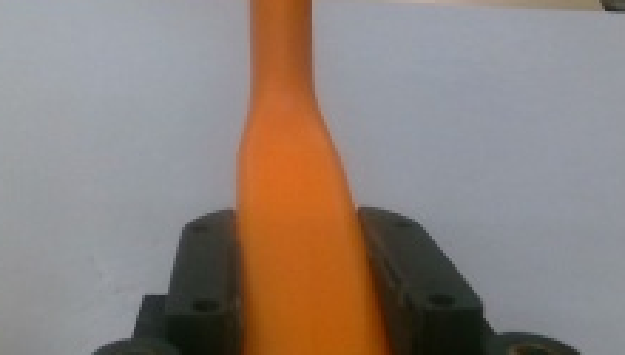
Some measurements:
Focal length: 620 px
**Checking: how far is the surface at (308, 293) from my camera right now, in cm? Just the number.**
9

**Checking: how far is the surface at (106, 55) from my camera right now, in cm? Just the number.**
31

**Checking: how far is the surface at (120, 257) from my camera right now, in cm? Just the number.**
20

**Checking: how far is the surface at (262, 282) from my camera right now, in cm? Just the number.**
9

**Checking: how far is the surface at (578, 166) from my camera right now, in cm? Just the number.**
25

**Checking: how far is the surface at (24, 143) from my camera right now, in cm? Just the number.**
25

